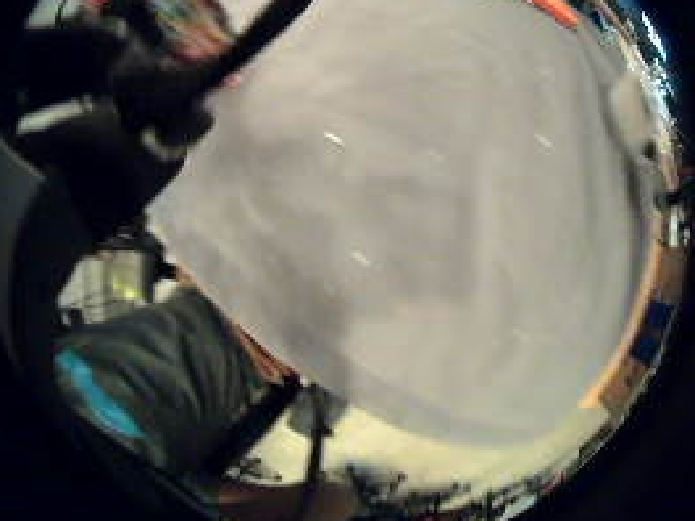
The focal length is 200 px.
Determine whether pixel (306, 264) is positioned farther from the camera than pixel (464, 309).
a. No
b. Yes
b
How far does the camera sit from pixel (454, 169)?
a. 9 centimetres
b. 16 centimetres
c. 5 centimetres
b
From where this photo was taken, how far away is pixel (417, 69)?
a. 28 centimetres
b. 46 centimetres
c. 76 centimetres
d. 17 centimetres
d
